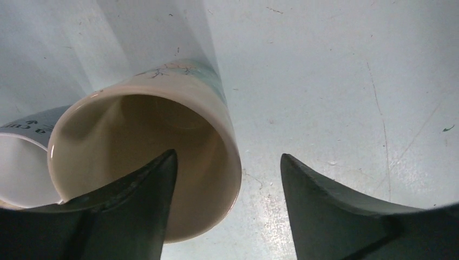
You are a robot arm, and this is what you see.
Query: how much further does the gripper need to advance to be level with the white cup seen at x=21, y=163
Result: 2.1 centimeters
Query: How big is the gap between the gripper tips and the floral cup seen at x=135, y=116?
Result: 8.9 centimeters
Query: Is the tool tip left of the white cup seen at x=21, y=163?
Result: nope
